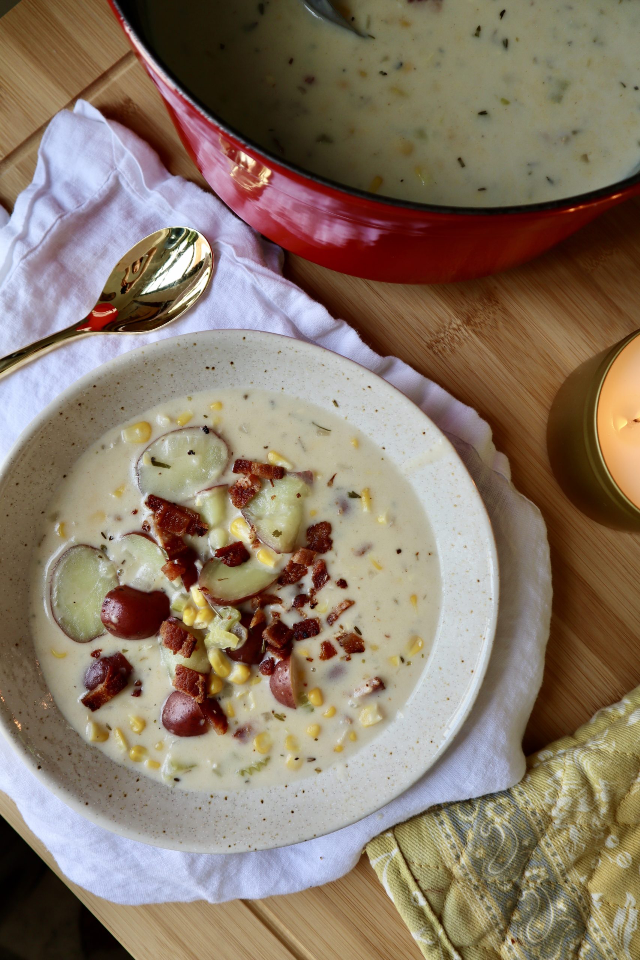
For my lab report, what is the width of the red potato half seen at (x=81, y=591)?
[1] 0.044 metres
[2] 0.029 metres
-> [2]
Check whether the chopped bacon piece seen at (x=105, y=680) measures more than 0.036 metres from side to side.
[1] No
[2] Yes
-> [1]
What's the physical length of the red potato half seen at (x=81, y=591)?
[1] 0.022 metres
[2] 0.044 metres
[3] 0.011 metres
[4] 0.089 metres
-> [2]
